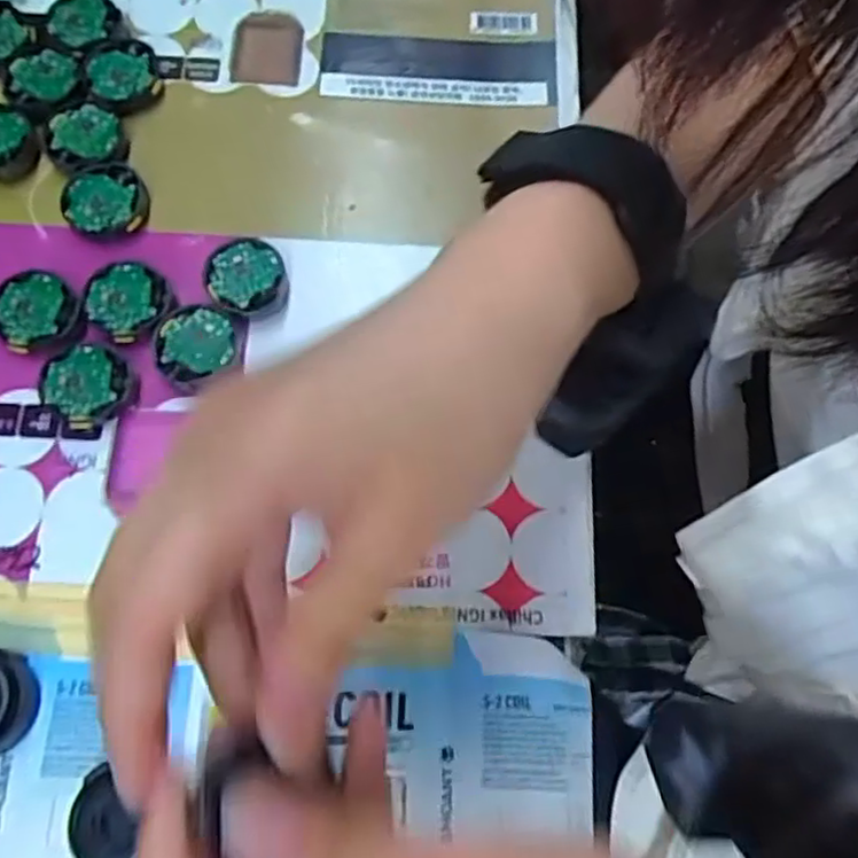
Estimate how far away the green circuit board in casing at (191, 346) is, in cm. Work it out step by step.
Opposite edges: (153, 346), (240, 346)
Actual size ≈ 3.2 cm
Size in the image = 240 − 153 = 87 px
Focal length ≈ 750 px
Depth = focal length × actual size ÷ size in the image = 750 × 3.2 ÷ 87 = 27.6 cm
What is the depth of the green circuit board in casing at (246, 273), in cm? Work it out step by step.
Opposite edges: (203, 279), (288, 280)
Actual size ≈ 3.2 cm
Size in the image = √((288 − 203)² + (280 − 279)²) = 85 px
Depth = focal length × actual size ÷ size in the image = 750 × 3.2 ÷ 85 = 28.2 cm
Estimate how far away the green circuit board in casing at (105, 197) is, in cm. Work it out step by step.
Opposite edges: (59, 202), (150, 202)
Actual size ≈ 3.5 cm
Size in the image = 150 − 59 = 91 px
Depth = focal length × actual size ÷ size in the image = 750 × 3.5 ÷ 91 = 28.8 cm
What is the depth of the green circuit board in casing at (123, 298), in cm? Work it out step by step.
Opposite edges: (153, 268), (99, 329)
Actual size ≈ 3.0 cm
Size in the image = √((153 − 99)² + (329 − 268)²) = 81 px
Depth = focal length × actual size ÷ size in the image = 750 × 3.0 ÷ 81 = 27.8 cm
